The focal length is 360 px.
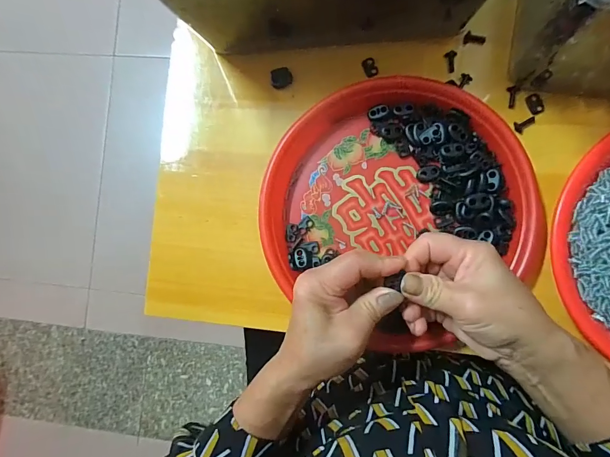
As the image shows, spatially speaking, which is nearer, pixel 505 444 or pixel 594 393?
pixel 505 444

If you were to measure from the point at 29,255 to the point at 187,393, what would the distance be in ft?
2.42

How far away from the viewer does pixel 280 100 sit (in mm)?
365

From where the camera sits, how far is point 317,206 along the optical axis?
347mm

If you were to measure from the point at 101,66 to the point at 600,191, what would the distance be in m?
1.52

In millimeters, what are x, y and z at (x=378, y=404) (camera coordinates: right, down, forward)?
(60, 142, 281)

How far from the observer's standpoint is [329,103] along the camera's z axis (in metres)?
0.33

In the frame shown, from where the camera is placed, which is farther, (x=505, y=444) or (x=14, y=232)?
(x=14, y=232)

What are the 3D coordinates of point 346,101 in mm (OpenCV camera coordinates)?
(38, -117, 334)

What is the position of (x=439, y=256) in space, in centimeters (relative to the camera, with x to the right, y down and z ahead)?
(10.2, 2.1, 26.6)

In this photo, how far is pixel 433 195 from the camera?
33.0cm

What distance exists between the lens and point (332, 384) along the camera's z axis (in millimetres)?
360

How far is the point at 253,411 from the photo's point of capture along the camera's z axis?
0.867 feet

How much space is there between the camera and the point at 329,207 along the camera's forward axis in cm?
34.5

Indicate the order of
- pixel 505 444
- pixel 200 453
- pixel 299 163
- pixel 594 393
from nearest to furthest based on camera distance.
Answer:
pixel 505 444 < pixel 594 393 < pixel 200 453 < pixel 299 163

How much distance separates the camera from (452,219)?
12.81 inches

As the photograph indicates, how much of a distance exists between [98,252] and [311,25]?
87.0 centimetres

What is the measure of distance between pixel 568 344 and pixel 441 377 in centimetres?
12.5

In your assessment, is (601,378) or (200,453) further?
(200,453)

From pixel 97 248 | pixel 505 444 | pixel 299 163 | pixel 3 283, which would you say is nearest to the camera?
pixel 505 444

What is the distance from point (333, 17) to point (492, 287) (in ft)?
0.93

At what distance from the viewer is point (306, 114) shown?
0.33 m

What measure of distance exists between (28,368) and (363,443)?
43.53 inches
